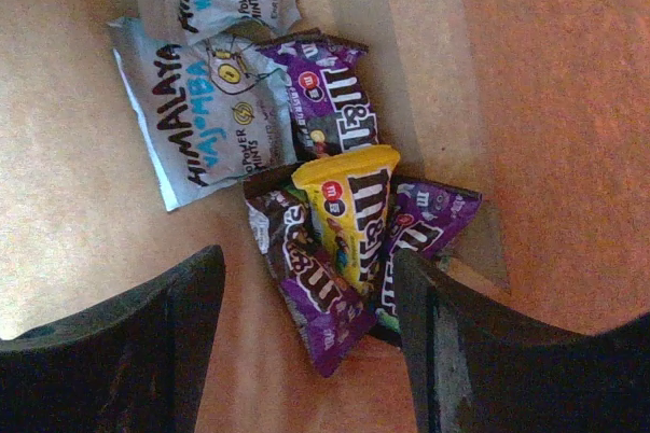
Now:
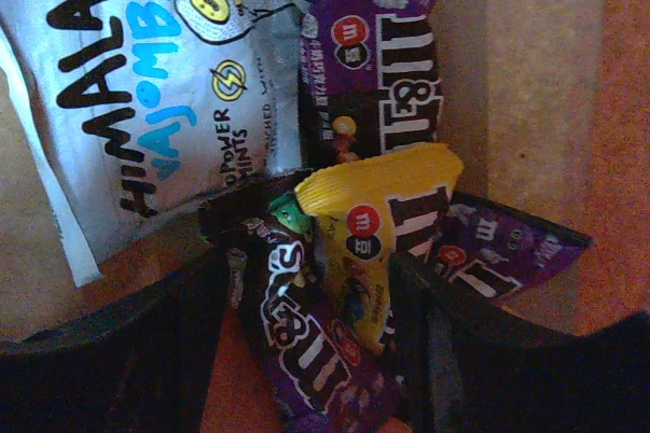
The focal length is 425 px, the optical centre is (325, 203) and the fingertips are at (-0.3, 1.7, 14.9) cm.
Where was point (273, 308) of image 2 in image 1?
[290, 249]
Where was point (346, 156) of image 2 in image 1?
[322, 155]
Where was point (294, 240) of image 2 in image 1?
[298, 203]
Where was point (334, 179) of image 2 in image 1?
[314, 167]
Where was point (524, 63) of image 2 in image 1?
[429, 88]
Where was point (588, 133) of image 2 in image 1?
[481, 129]
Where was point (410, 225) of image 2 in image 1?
[363, 193]
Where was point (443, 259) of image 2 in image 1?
[398, 222]
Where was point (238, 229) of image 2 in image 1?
[263, 197]
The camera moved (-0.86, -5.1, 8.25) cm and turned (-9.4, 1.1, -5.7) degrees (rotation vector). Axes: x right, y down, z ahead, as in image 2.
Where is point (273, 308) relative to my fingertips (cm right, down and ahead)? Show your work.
Same point in image 1: (290, 249)
Lens distortion: small
Without the rotation = (290, 249) rotated by (9.4, -1.1, 5.7) degrees = (281, 175)
Shift in y = 175 − 308 = -133 px
Pixels from centre = 175 − 203 = -28 px
Depth = (focal length × move down − pixels from centre × move ahead) / shift = (425 × (-5.1) − (-28) × 8.25) / (-133) = (-2167.5 − (-231)) / (-133) = -1936.5 / (-133) = 14.6 cm
Right of the camera = (x − centre x) × depth / focal length = (273 − 325) × 14.6 / 425 = -1.8 cm
Down from the camera = (y − centre y) × depth / focal length = (308 − 203) × 14.6 / 425 = 3.6 cm
From the fingertips = (right, down, depth) − fingertips = (-1.8, 3.6, 14.6) − (-0.3, 1.7, 14.9) = (-1.5, 1.9, -0.3) cm
Between the fingers? yes
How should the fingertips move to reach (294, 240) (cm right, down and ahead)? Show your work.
Same point in image 1: (298, 203)
Lens distortion: small
Without the rotation = (298, 203) rotated by (9.4, -1.1, 5.7) degrees = (293, 130)
Shift in y = 130 − 240 = -110 px
Pixels from centre = 130 − 203 = -73 px
Depth = (focal length × move down − pixels from centre × move ahead) / shift = (425 × (-5.1) − (-73) × 8.25) / (-110) = (-2167.5 − (-602.25)) / (-110) = -1565.25 / (-110) = 14.2 cm
Right of the camera = (x − centre x) × depth / focal length = (294 − 325) × 14.2 / 425 = -1.0 cm
Down from the camera = (y − centre y) × depth / focal length = (240 − 203) × 14.2 / 425 = 1.2 cm
From the fingertips = (right, down, depth) − fingertips = (-1.0, 1.2, 14.2) − (-0.3, 1.7, 14.9) = (-0.7, -0.5, -0.7) cm
Between the fingers? yes
